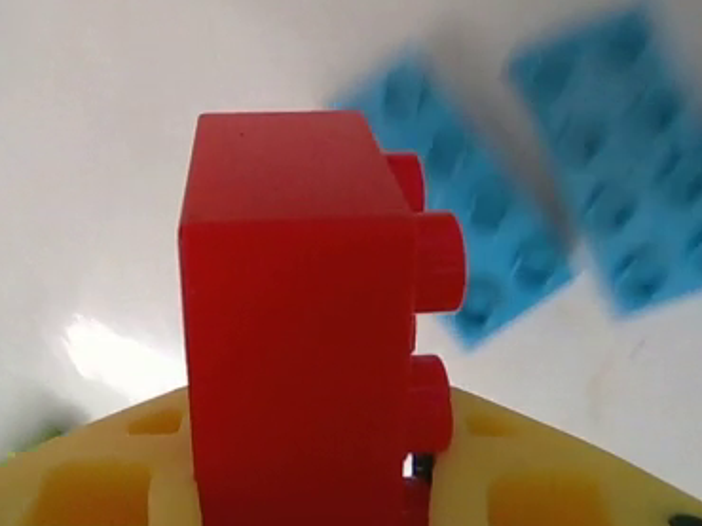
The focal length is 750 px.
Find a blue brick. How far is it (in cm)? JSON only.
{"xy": [515, 253], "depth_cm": 16.8}
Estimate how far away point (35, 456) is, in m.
0.072
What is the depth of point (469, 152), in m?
0.169
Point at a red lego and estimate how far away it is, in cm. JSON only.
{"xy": [314, 257], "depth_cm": 6.2}
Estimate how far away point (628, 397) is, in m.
0.183
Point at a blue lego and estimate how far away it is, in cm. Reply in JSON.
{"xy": [655, 200], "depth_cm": 16.0}
